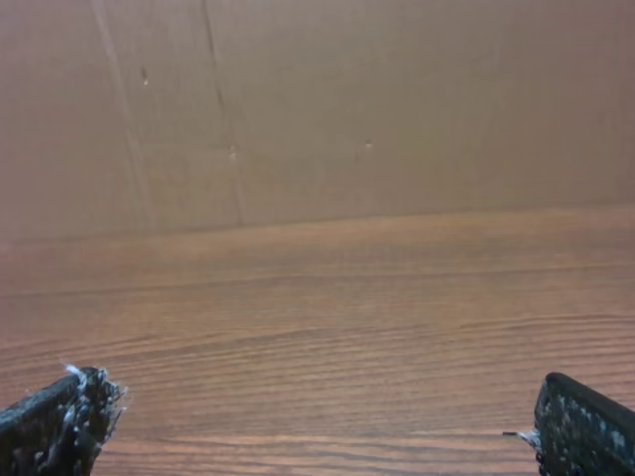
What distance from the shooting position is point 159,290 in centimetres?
50.9

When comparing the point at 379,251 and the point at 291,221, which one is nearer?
the point at 379,251

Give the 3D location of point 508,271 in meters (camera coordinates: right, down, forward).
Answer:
(0.209, 0.037, 0.461)

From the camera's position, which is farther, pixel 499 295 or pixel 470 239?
pixel 470 239

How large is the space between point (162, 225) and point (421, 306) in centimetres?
43.1

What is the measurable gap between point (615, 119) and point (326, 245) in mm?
419

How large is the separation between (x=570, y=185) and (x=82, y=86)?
2.268 feet

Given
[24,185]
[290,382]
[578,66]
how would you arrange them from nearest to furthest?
[290,382] < [578,66] < [24,185]

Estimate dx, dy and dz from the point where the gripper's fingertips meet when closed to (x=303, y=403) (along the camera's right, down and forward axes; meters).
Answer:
(-0.013, 0.093, 0.235)

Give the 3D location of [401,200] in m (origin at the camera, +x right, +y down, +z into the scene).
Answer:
(0.123, -0.055, 0.623)

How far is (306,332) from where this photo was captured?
40.8cm

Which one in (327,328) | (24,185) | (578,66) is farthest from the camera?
(24,185)

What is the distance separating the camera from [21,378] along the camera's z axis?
39.2cm

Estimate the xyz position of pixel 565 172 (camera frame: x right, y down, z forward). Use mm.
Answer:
(348, -92, 588)

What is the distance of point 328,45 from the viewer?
541 mm

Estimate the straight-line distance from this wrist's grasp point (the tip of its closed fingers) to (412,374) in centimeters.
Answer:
27.0

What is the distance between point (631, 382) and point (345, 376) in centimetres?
21.3

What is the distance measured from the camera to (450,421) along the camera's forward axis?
0.979 ft

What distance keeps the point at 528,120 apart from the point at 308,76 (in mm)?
298

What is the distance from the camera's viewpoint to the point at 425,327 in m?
0.394

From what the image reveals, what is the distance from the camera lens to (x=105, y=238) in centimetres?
67.3

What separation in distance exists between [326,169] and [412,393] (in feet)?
1.194

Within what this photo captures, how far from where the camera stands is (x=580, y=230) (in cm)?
52.8

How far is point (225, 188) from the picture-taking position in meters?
0.635

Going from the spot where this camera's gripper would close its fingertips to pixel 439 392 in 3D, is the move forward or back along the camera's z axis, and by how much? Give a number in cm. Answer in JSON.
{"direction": "forward", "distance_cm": 22.8}

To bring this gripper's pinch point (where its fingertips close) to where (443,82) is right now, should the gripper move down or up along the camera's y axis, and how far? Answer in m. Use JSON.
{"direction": "up", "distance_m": 0.236}
